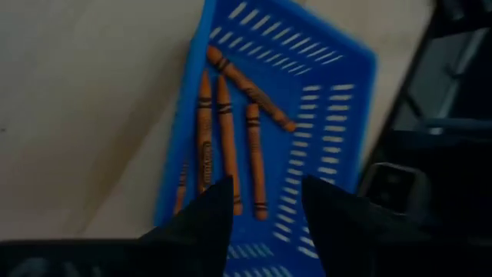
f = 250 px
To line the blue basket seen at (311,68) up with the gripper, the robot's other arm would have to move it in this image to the left.
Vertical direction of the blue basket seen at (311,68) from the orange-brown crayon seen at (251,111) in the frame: up
